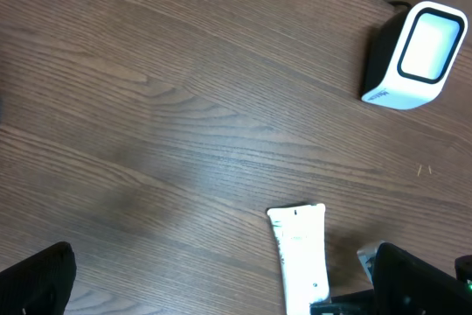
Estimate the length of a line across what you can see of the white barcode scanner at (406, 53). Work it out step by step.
Actual span ≈ 10.4 cm
Opposite edges: (375, 40), (448, 71)
Span in pixels = √((448 − 375)² + (71 − 40)²) = 79 px
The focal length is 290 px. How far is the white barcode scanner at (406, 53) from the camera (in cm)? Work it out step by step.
Distance = focal length × actual span / span in pixels = 290 × 10.4 / 79 = 38.2 cm
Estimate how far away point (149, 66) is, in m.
0.378
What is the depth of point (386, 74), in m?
0.370
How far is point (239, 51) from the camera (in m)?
0.399
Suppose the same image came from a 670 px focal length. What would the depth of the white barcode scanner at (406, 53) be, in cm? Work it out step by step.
Distance = focal length × actual span / span in pixels = 670 × 10.4 / 79 = 88.2 cm
